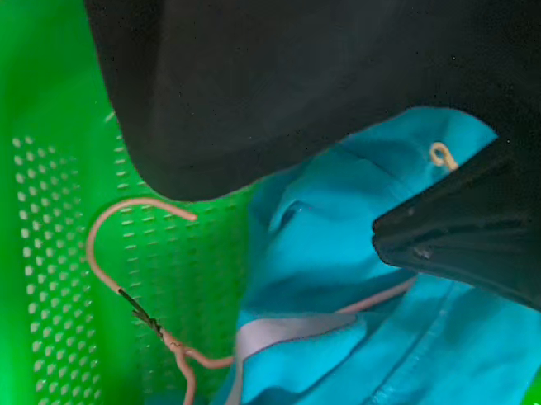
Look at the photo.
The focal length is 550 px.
Q1. How far is the surface at column 344, row 344 from me, looking through this camera? No need to be exact. Reply in plain English.
A1. Estimated at 22 cm.

Q2. How far is the surface at column 194, row 296 from me, looking through this camera? No need to be exact. Reply in plain English.
A2. Estimated at 31 cm.

Q3. How far is the surface at column 172, row 101 from me, looking through this camera? No need to be exact. Reply in plain English.
A3. Estimated at 12 cm.

Q4. How far is the surface at column 305, row 178 from me, looking through this camera? No need to be exact. Reply in plain English.
A4. Estimated at 28 cm.

Q5. How far is the surface at column 457, row 355 from me, looking through this camera? No need to be exact. Reply in plain English.
A5. Estimated at 23 cm.

